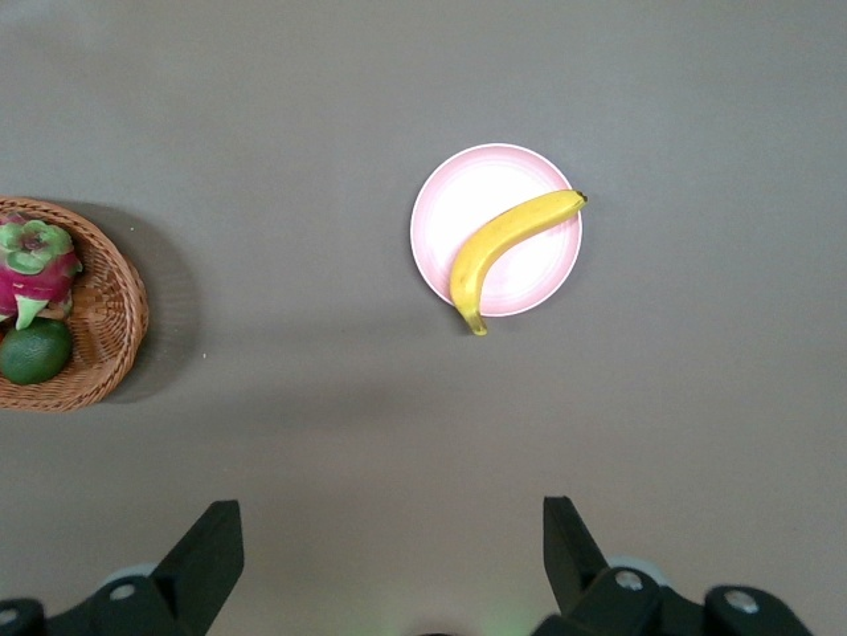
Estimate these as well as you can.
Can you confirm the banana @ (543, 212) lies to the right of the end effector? yep
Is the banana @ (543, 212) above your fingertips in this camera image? yep
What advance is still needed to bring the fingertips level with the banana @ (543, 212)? 407 millimeters
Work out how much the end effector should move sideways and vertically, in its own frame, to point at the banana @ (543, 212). right by 140 millimeters; up by 130 millimeters
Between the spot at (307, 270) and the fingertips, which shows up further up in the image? the spot at (307, 270)
